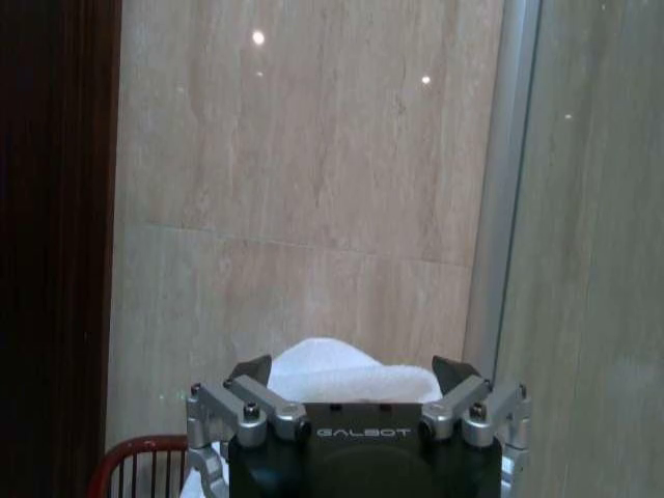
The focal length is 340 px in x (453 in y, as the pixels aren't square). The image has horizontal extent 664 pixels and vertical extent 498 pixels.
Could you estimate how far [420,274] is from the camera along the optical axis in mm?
497

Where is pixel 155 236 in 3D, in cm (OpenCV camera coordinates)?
(-22.7, -1.8, 41.7)

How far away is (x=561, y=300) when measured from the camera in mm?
496

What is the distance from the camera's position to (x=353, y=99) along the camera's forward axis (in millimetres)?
454

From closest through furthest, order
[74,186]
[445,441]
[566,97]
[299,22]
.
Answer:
[445,441] → [74,186] → [299,22] → [566,97]

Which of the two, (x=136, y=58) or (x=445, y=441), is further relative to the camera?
(x=136, y=58)

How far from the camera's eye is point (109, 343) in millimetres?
416

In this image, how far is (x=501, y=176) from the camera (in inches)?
18.70

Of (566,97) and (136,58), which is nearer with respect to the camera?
(136,58)

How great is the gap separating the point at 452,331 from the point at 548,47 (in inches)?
12.91

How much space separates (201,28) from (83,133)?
16.4cm

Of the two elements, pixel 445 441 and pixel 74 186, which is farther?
pixel 74 186

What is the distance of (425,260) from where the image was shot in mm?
497

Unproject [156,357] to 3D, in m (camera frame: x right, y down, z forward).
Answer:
(-0.232, 0.099, 0.429)

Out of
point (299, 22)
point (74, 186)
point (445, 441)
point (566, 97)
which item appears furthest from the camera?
point (566, 97)

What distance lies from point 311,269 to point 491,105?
32.2 centimetres

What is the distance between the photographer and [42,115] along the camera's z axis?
37.1 cm

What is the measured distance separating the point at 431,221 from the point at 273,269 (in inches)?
9.18

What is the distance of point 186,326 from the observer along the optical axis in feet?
1.423

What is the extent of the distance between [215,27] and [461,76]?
338mm

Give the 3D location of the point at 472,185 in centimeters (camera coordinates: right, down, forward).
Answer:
(20.4, -7.9, 50.2)

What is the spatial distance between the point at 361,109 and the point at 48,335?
1.446 ft

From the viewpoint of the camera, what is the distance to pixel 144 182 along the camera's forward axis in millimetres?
410
